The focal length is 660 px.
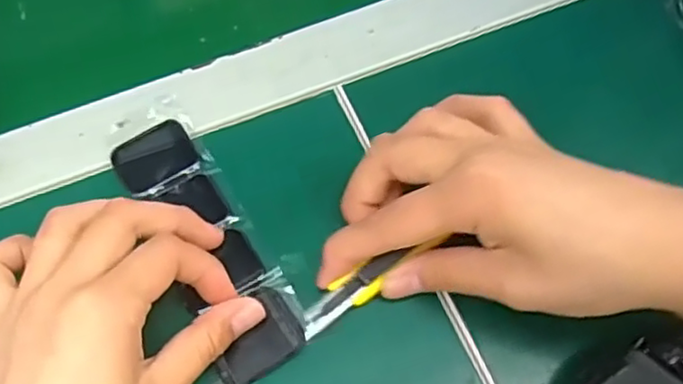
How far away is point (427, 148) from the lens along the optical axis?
0.916 feet

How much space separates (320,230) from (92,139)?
125mm

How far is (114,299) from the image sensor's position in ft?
0.746

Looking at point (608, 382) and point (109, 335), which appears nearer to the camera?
point (109, 335)

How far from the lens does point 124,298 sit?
230mm

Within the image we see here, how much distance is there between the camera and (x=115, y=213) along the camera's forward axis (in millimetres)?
261

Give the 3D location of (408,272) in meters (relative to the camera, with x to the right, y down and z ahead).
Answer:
(0.027, 0.034, 0.285)

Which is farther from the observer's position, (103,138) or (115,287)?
(103,138)

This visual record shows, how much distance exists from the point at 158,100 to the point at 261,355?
0.143m

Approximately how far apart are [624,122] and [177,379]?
297 millimetres

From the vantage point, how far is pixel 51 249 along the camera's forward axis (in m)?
0.252

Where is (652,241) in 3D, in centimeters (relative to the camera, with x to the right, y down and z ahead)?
(10.2, 1.7, 23.7)

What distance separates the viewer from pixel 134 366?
23.4 cm

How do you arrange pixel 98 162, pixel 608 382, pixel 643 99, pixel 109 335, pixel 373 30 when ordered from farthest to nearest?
1. pixel 643 99
2. pixel 373 30
3. pixel 98 162
4. pixel 608 382
5. pixel 109 335

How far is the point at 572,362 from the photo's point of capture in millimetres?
289

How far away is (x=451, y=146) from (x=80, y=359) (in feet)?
0.539

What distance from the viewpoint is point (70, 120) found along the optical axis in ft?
1.084

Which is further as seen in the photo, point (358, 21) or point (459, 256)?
point (358, 21)

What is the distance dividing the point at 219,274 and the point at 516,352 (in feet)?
0.426

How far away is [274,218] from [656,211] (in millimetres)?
158

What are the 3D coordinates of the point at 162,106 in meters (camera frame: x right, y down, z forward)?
(-0.092, -0.044, 0.333)

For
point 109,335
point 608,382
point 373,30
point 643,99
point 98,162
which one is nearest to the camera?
point 109,335

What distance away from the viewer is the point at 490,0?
36.8 cm
